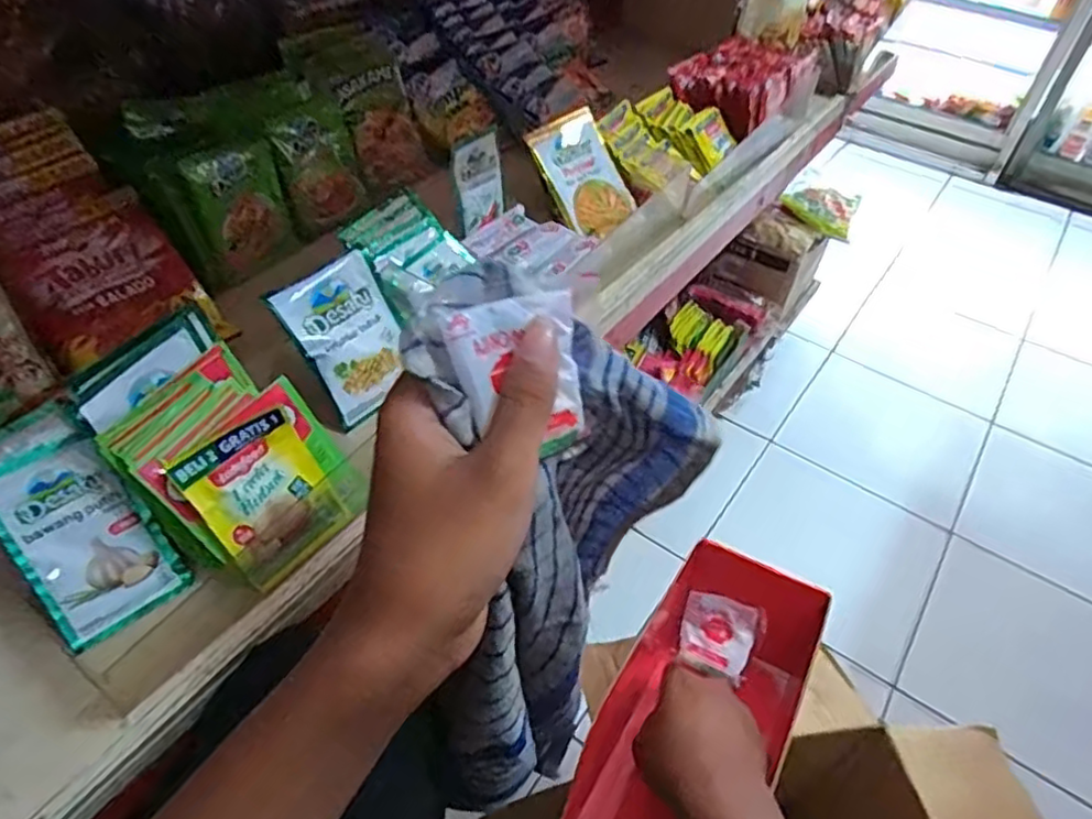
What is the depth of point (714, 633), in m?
0.586
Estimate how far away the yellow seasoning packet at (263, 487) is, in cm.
40.3
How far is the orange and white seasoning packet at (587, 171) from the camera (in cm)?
68.0
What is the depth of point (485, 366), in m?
0.270
